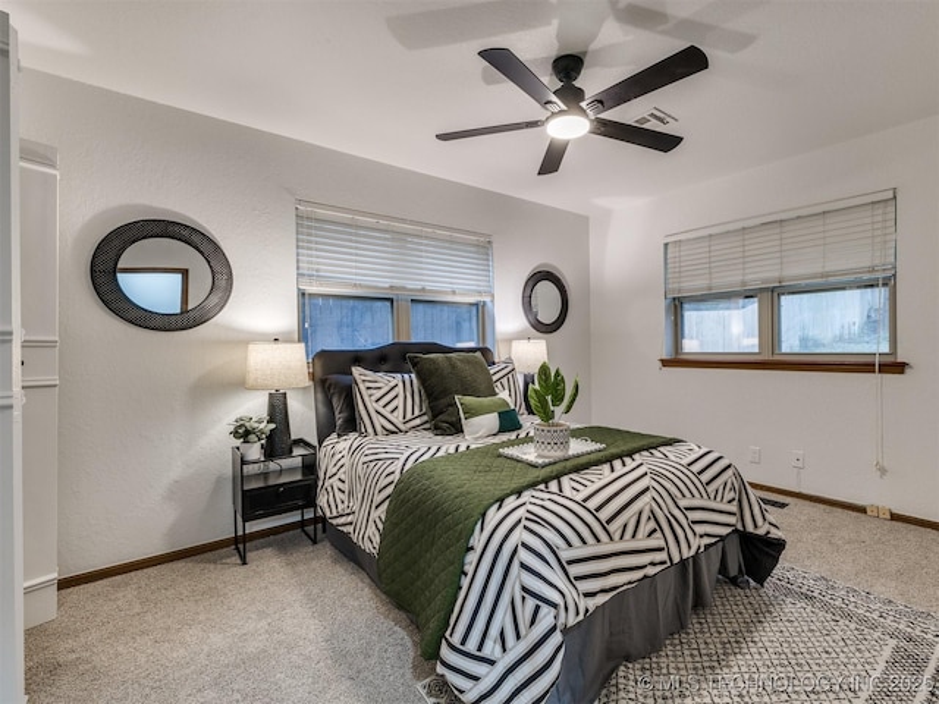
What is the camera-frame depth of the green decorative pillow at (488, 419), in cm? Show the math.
Edge pixels: (459, 416), (519, 416)
Actual size across the view ≈ 34.2 cm
Size in the image = 519 - 459 = 60 px
Focal length ≈ 460 px
Distance = focal length × actual size / size in the image = 460 × 34.2 / 60 = 262.2 cm
